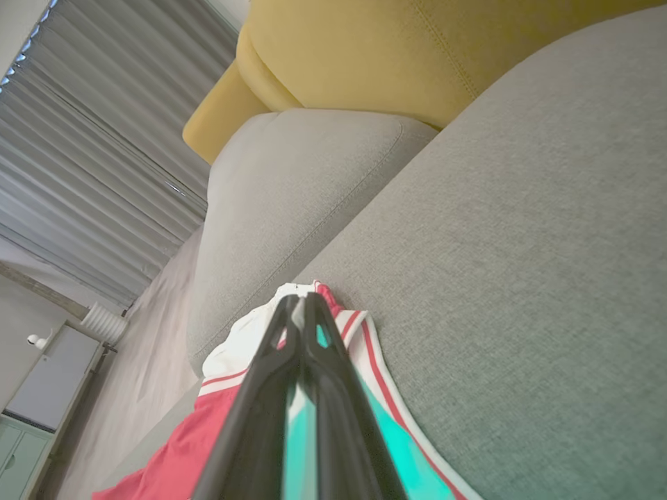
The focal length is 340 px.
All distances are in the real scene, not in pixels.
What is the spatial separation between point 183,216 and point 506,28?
11.594ft

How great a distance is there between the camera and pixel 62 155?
3003mm

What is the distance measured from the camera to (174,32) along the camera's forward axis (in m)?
2.924

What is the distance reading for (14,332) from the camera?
2.398 meters

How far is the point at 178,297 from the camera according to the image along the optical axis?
228.3cm

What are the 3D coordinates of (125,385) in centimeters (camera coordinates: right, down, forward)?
(-126.9, 82.8, 190.6)

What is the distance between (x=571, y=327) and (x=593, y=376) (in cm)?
2.1

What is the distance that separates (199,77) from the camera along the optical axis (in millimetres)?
3091

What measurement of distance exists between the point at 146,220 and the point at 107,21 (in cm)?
173.0

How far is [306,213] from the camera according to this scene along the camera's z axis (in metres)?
0.521

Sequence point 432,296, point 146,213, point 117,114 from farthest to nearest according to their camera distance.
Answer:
1. point 146,213
2. point 117,114
3. point 432,296

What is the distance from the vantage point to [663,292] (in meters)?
0.130

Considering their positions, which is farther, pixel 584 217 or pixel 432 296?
pixel 432 296

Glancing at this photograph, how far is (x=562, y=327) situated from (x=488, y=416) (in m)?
0.047

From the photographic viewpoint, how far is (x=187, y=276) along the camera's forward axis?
98.22 inches

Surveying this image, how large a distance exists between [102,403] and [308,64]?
2422 mm

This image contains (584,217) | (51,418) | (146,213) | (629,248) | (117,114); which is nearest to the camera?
(629,248)

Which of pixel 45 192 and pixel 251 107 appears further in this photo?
pixel 45 192

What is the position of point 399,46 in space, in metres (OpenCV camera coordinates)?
(0.083, -0.261, 0.468)

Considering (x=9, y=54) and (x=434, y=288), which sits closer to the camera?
(x=434, y=288)

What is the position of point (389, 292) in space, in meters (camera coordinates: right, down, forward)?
(0.036, 0.028, 0.226)

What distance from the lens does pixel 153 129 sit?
10.296ft

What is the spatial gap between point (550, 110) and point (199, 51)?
3500mm
